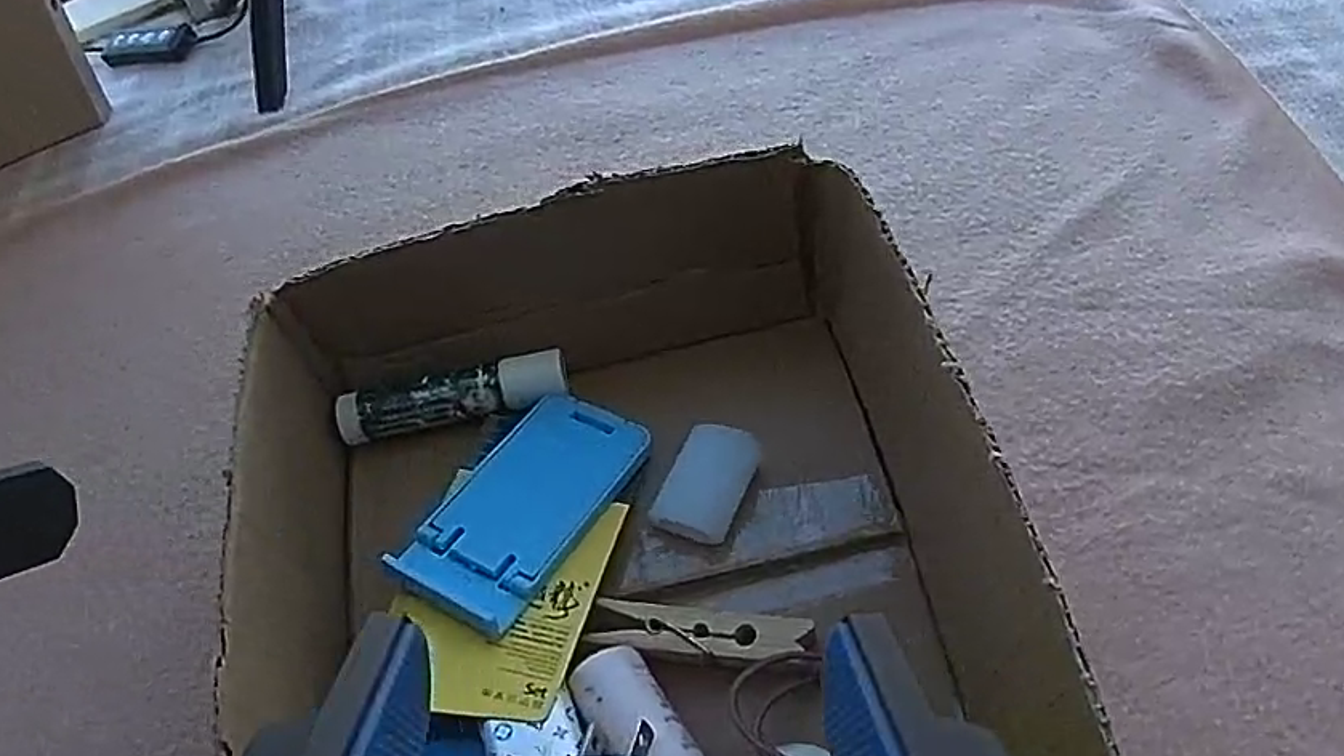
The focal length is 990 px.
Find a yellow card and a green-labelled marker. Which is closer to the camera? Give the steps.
Yellow card: at (531, 651), depth ≈ 23.0 cm
Green-labelled marker: at (442, 394), depth ≈ 28.6 cm
Depths: 23.0 < 28.6
Closer to the camera: yellow card
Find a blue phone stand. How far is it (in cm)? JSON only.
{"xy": [523, 514], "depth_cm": 25.4}
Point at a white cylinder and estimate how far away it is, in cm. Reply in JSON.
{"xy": [707, 482], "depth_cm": 25.5}
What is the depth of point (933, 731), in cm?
9.1
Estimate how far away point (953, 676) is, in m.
0.226
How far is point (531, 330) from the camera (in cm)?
29.0
